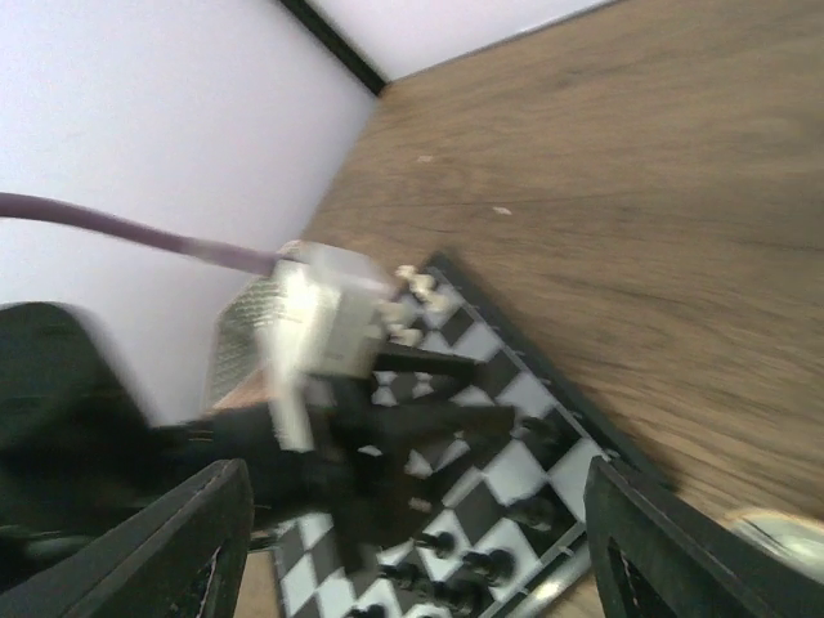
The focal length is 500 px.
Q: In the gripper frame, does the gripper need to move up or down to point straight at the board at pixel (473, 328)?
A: down
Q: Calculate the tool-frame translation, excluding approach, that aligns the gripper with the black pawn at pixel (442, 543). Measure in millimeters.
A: right by 16mm, down by 186mm
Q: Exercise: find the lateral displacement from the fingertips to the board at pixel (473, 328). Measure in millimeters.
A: right by 43mm
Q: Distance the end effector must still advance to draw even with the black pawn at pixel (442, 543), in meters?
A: 0.143m
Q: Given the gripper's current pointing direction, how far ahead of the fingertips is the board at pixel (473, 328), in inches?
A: 10.5in
